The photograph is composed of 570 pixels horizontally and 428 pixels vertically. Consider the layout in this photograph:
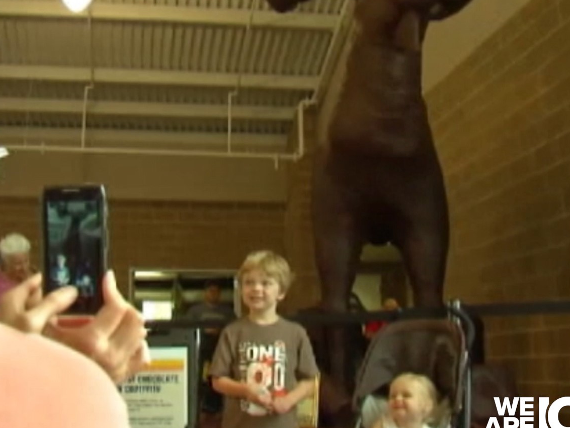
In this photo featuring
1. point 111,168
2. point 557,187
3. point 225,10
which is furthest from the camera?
point 111,168

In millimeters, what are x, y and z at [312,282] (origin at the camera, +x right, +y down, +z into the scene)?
(237, 588, 9286)

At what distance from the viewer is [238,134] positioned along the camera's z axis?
10940 millimetres

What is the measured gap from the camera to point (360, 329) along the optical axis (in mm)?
5051

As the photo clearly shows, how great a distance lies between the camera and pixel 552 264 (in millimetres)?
5232

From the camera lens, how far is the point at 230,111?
1019 centimetres

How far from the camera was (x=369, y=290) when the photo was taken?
9635mm

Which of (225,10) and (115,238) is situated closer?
(225,10)

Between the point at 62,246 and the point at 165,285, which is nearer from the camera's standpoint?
the point at 62,246

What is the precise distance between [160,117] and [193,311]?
2.17 meters

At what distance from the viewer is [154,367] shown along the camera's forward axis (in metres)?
3.58

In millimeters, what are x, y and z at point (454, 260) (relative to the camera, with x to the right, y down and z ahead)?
(1047, 285, 6728)

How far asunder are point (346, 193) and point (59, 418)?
4.07m

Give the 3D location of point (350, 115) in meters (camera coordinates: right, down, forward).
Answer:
(0.28, -0.43, 4.71)

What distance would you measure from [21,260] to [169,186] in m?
5.49

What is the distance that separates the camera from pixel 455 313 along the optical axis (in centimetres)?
342

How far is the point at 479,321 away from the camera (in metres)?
5.28

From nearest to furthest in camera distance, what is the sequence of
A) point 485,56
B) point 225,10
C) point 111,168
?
1. point 485,56
2. point 225,10
3. point 111,168

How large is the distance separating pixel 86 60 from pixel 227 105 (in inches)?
58.1

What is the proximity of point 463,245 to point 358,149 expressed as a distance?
6.75 ft

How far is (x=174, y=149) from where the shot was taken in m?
10.8

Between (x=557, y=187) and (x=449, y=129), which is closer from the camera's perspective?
(x=557, y=187)

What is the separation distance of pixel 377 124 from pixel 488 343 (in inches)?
75.8
